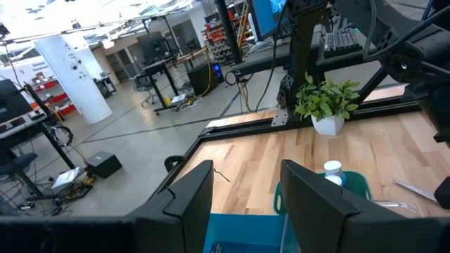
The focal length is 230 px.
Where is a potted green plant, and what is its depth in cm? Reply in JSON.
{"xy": [325, 98], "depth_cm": 55.6}
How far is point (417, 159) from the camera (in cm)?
45.7
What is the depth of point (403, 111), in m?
0.606
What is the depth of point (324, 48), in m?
1.102
